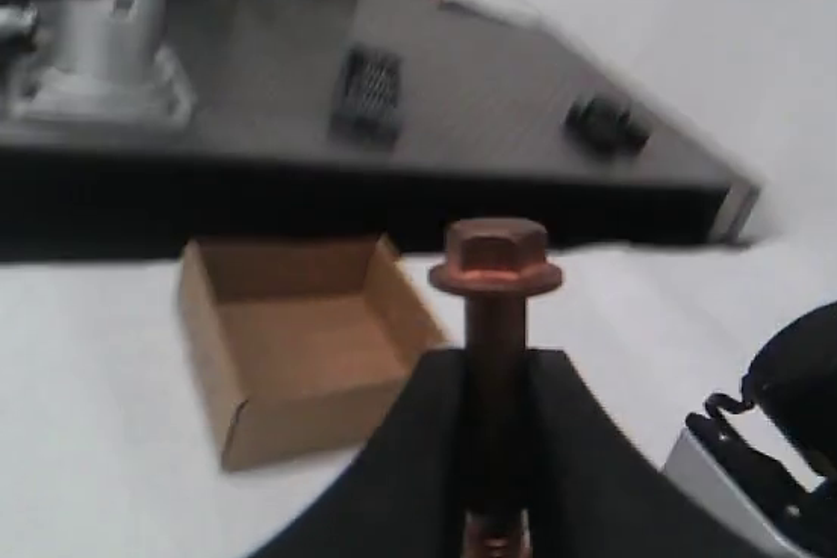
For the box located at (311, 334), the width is 6.0 in.
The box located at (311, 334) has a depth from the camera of 20.7 in.
